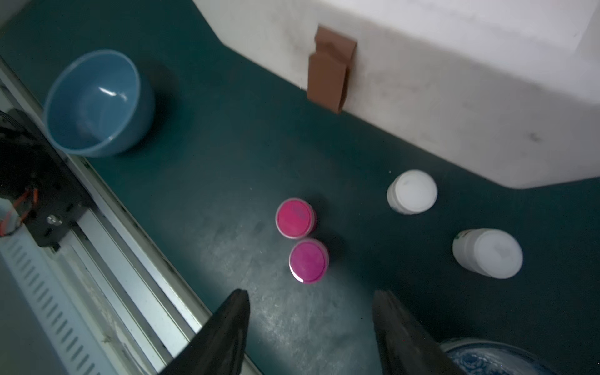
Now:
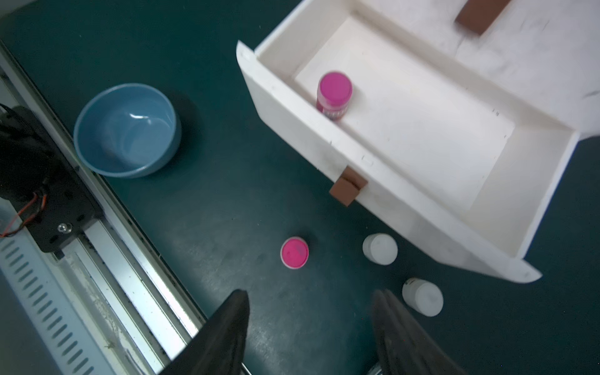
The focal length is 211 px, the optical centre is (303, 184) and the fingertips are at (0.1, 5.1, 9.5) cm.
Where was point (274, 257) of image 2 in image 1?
[273, 225]
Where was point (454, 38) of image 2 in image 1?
out of view
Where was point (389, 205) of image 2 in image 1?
[404, 83]
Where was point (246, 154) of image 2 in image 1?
[229, 111]
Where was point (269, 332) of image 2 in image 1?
[277, 316]
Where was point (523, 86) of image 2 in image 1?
out of view
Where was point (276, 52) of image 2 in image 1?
out of view
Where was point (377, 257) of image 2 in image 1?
[407, 204]
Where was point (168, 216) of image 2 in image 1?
[154, 196]
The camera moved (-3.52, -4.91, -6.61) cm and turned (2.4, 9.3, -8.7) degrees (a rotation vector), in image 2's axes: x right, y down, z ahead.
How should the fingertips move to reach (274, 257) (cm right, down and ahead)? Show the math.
Match in image 1: (273, 225)
Lens distortion: small
Corrected for the turn = (273, 225) rotated by (-2.4, -9.3, 8.7) degrees = (230, 228)
Shift in x = 230 - 274 = -44 px
Pixels from centre = 230 - 303 = -73 px
Depth = (focal length · move right - pixels from centre · move ahead) / shift = (211 · (-3.52) - (-73) · (-6.61)) / (-44) = (-742.72 - 482.53) / (-44) = -1225.25 / (-44) = 27.8 cm
Right of the camera ≈ -3.8 cm
Down from the camera ≈ 9.0 cm
Offset = (right, down, depth) - fingertips = (-3.8, 9.0, 27.8) - (0.1, 5.1, 9.5) = (-3.9, 3.9, 18.3) cm
Between the fingers? no
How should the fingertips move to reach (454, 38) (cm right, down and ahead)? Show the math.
Match in image 1: out of view, so can't triangulate
Depth ≈ 19.8 cm
Right of the camera ≈ 14.2 cm
Down from the camera ≈ -12.9 cm
Offset = (right, down, depth) - fingertips = (14.2, -12.9, 19.8) - (0.1, 5.1, 9.5) = (14.1, -18.0, 10.3) cm
Between the fingers? no
